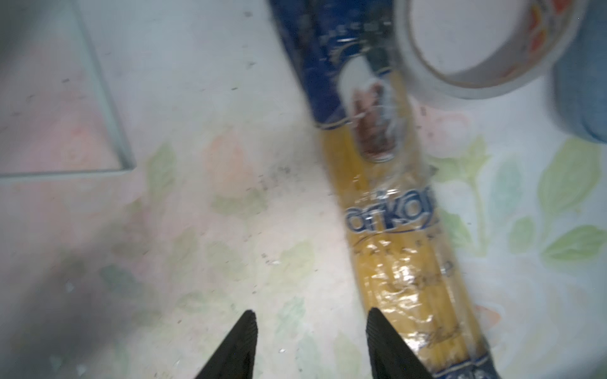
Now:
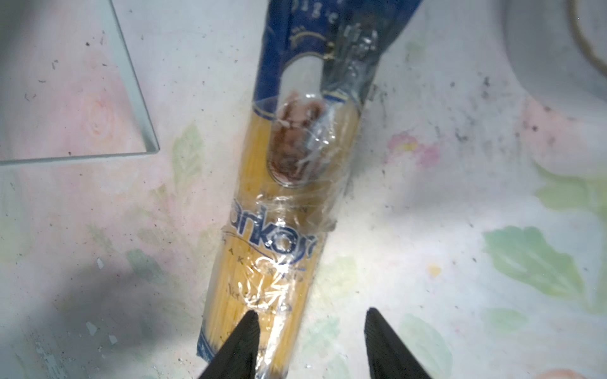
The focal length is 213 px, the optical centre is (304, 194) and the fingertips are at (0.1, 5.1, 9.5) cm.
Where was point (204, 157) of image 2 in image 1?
[176, 170]
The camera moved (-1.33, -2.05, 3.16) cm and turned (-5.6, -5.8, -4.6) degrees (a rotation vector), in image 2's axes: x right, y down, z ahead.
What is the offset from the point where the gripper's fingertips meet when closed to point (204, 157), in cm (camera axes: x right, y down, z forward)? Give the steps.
Same point in image 1: (176, 170)
Lens distortion: small
Without the rotation = (176, 170) rotated by (5.6, 5.8, 4.6) degrees = (205, 141)
Shift in y = 141 - 157 = -16 px
Pixels from centre = 141 - 194 = -53 px
Depth = (focal length * move down - pixels from centre * move ahead) / shift = (213 * (-2.05) - (-53) * 3.16) / (-16) = (-436.65 - (-167.48)) / (-16) = -269.17 / (-16) = 16.8 cm
Right of the camera: about -8.0 cm
Down from the camera: about -2.7 cm
Offset = (right, down, depth) - fingertips = (-8.0, -2.7, 16.8) - (0.1, 5.1, 9.5) = (-8.1, -7.8, 7.3) cm
Between the fingers? no
